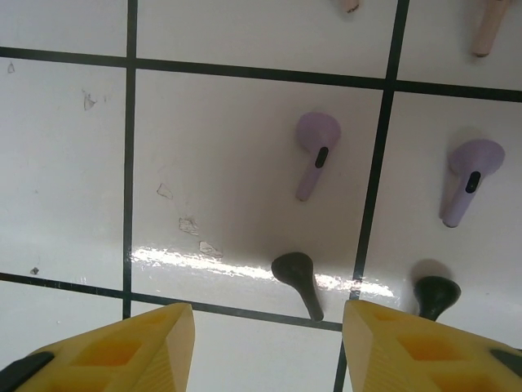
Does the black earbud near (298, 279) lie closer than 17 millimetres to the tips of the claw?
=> no
